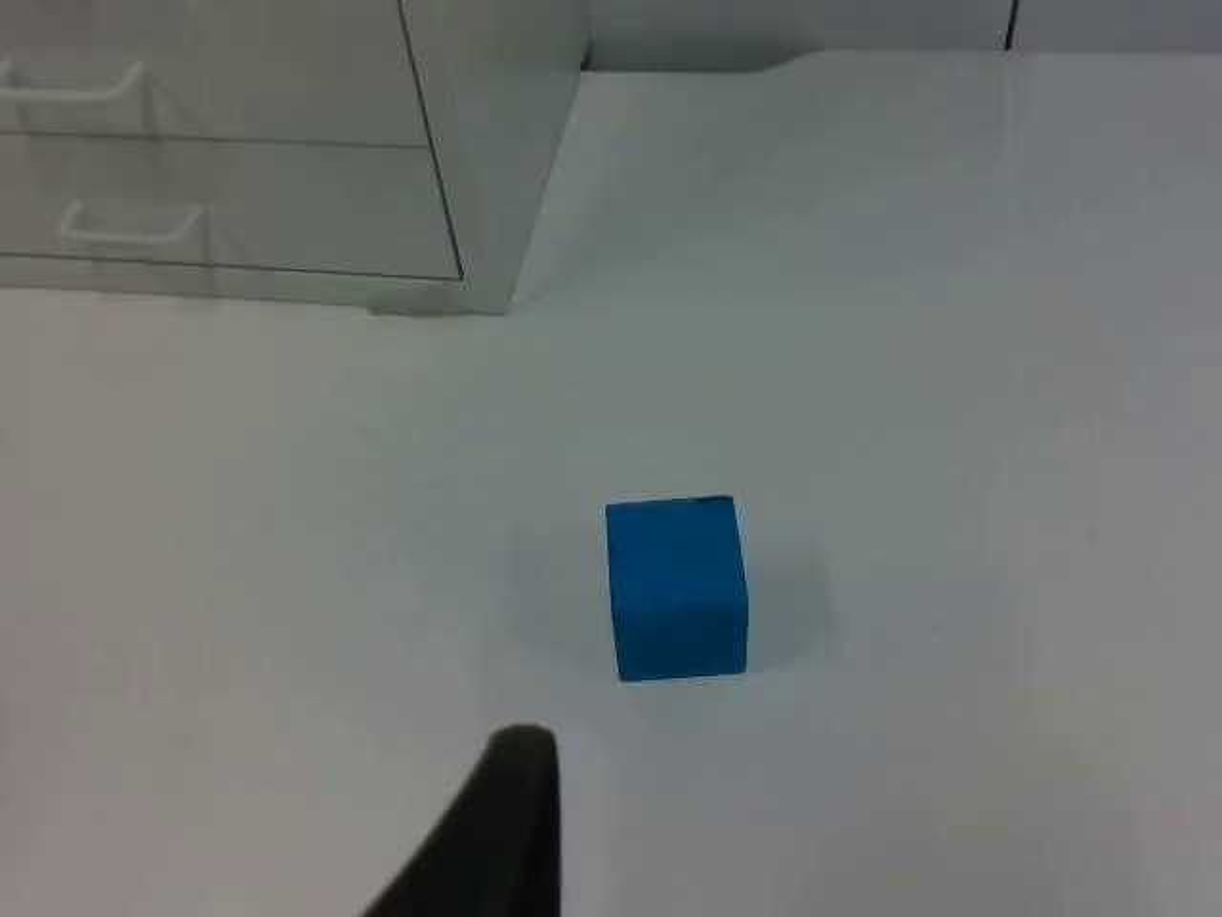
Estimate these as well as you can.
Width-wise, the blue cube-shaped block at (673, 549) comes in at 4.7 cm.
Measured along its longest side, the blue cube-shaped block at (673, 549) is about 6.7 cm.
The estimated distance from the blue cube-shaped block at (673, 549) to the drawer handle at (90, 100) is 32.9 cm.
